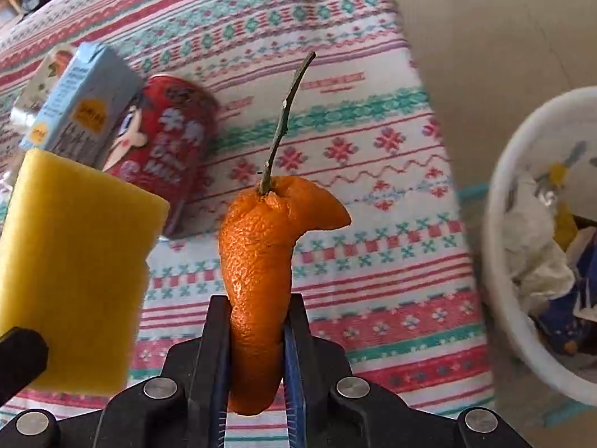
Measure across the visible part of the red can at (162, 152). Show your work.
Real span ≈ 5.3 cm
Endpoints: (116, 134), (198, 167)
Span in pixels = sqrt((198 - 116)^2 + (167 - 134)^2) = 88 px
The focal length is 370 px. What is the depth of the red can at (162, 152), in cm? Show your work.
Distance = focal length * real span / span in pixels = 370 * 5.3 / 88 = 22.3 cm
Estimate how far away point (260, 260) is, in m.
0.105
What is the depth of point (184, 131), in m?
0.216
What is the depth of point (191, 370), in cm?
8.4
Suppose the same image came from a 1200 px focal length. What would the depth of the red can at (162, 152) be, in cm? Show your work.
Distance = focal length * real span / span in pixels = 1200 * 5.3 / 88 = 72.3 cm
